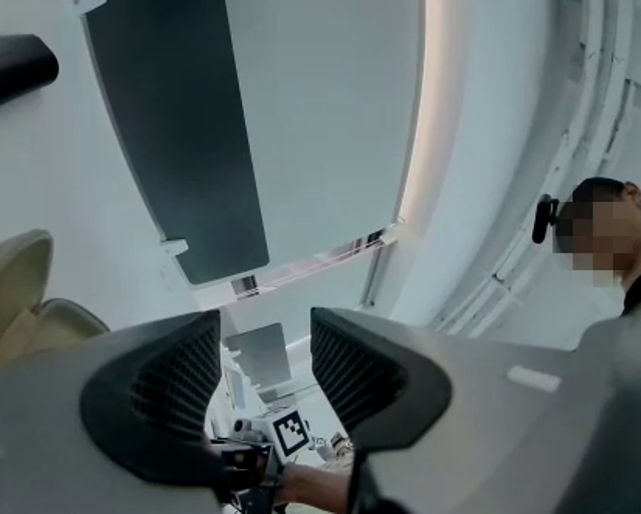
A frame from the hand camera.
Question: distance from camera to the point at column 103, row 314?
Answer: 8.4 in.

Question: What's the camera depth reading for the point at column 168, row 255?
Answer: 19.5 in.

Question: Looking at this photo, would you say the point at column 81, row 166 is nearer to the camera than the point at column 419, row 207?
Answer: Yes.

Question: quick q: the point at column 339, row 361 farther from cam than the point at column 306, row 120?
Answer: No.

Question: For the log: distance between the point at column 306, row 120 and the point at column 460, row 14?
Answer: 26.1 in.

